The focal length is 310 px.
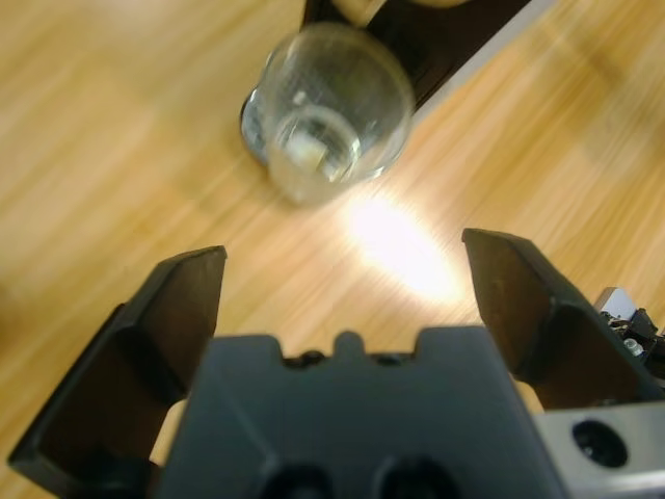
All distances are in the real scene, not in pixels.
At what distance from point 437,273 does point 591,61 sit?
0.293 meters

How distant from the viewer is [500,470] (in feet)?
0.128

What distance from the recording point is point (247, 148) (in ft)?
0.762

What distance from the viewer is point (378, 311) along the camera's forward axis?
0.858 feet

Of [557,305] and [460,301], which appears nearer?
[557,305]

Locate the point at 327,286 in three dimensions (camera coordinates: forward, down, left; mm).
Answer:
(250, 14, 10)

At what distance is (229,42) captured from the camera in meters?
0.228

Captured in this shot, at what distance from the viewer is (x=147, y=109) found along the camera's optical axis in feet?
0.704

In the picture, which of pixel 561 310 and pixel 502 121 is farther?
pixel 502 121

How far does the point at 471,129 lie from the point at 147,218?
279 millimetres

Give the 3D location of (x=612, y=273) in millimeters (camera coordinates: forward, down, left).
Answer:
(331, 5, -296)

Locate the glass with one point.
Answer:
[327, 104]

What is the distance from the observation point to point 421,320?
27.2 cm

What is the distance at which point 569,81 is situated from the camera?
1.023 ft

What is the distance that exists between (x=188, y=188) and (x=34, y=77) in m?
0.121

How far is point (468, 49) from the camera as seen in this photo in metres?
0.130

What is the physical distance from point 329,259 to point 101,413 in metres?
0.195

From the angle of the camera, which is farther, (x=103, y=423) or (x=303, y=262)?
(x=303, y=262)
